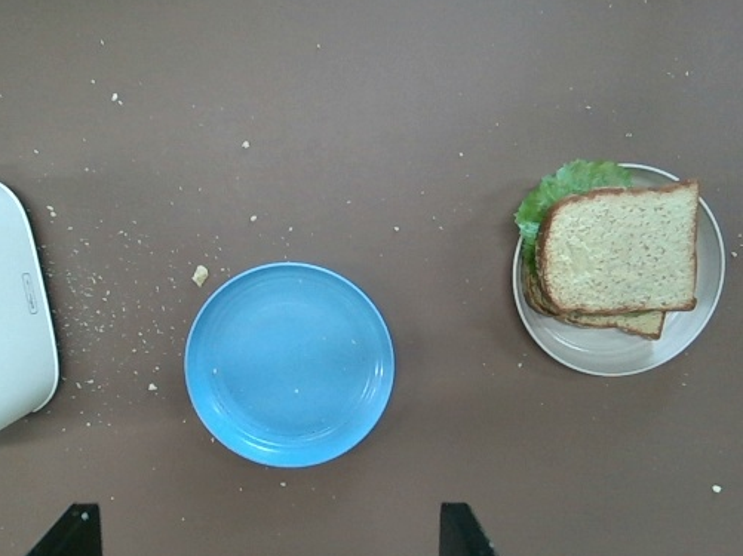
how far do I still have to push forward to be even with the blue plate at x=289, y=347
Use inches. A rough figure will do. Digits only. 16
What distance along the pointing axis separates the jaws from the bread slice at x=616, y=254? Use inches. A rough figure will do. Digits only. 13
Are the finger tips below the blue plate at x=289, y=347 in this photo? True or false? True
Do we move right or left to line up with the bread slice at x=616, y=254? right
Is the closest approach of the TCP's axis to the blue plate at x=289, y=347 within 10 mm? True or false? False
